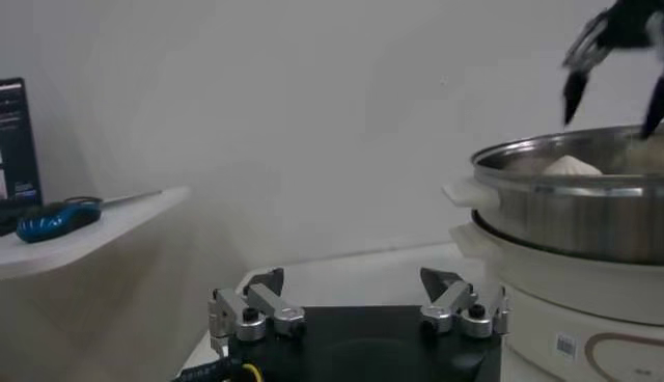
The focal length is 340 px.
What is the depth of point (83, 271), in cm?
79.5
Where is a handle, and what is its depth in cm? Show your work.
Position in the image: (469, 194)
Edges: (445, 193), (498, 193)
Apparent size = 498 - 445 = 53 px
Real size: about 5.7 cm
Depth = focal length * real size / apparent size = 340 * 5.7 / 53 = 36.6 cm
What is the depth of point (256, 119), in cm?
68.7
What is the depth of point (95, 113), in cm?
70.4
